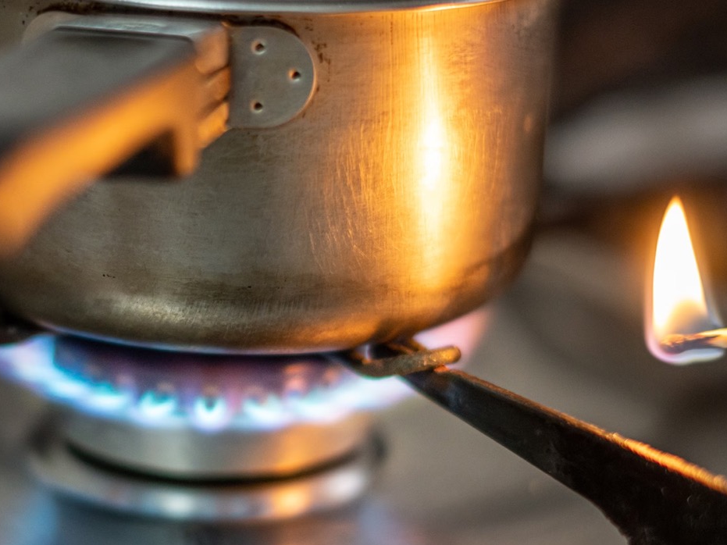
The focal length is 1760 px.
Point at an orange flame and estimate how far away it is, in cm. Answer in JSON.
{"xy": [677, 291], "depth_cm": 34.2}
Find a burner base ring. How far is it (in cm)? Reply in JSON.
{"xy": [201, 493], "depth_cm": 37.6}
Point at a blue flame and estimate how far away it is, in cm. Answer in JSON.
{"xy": [188, 405], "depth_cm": 36.2}
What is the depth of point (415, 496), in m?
0.383
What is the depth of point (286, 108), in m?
0.311
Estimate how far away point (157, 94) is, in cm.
27.5
